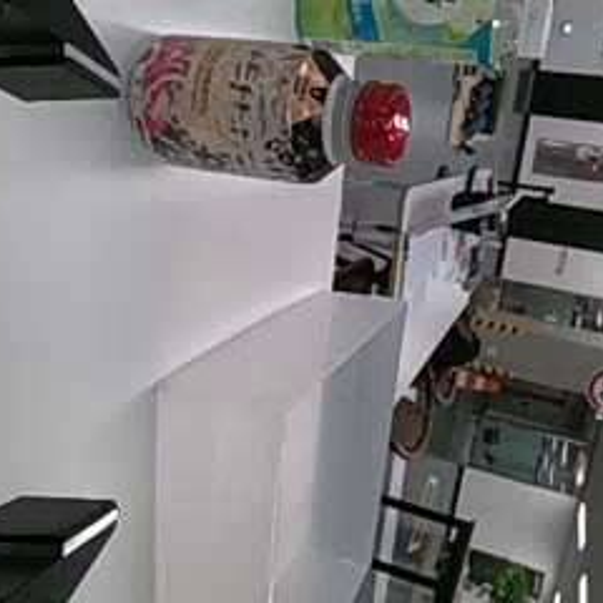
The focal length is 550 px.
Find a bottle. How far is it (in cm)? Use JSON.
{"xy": [255, 109], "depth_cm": 23.5}
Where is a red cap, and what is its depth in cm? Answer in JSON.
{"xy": [383, 104], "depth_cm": 23.8}
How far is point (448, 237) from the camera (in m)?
1.674
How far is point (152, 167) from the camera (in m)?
0.289
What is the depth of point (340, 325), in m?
0.448
